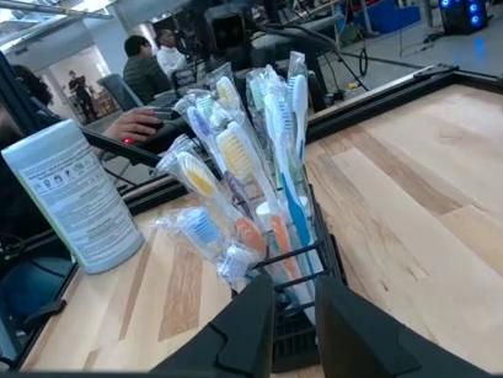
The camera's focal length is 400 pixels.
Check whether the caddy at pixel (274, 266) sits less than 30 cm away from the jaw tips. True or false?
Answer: True
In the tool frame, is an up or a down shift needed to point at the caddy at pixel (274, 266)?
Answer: Down
